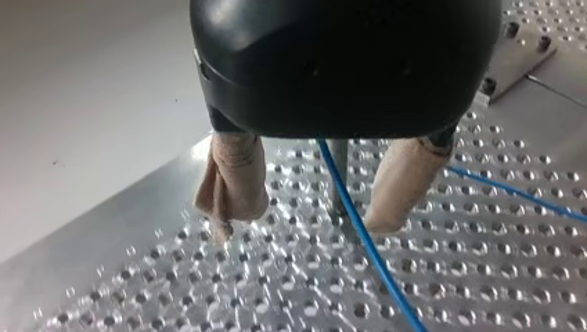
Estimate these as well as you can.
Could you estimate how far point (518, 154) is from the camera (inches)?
11.7
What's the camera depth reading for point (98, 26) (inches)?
17.5
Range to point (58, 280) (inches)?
10.3
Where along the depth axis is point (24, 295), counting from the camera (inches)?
10.1
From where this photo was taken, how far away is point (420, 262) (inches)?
9.9
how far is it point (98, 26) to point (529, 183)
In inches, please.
17.0
